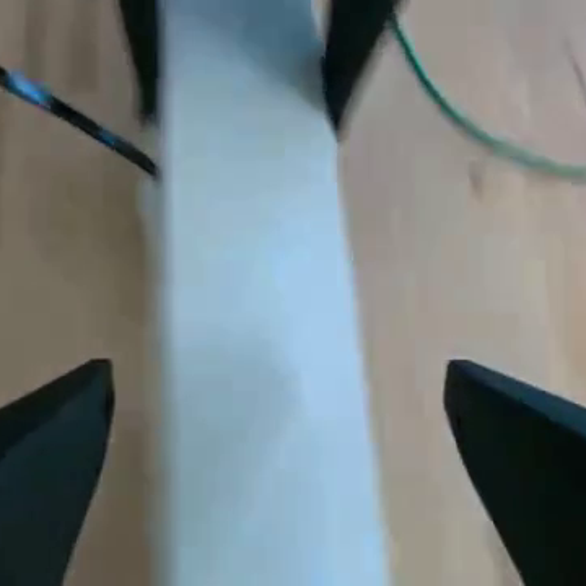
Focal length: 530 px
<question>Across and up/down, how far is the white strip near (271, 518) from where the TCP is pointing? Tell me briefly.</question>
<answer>0.3 centimeters to the left and 2.5 centimeters down.</answer>
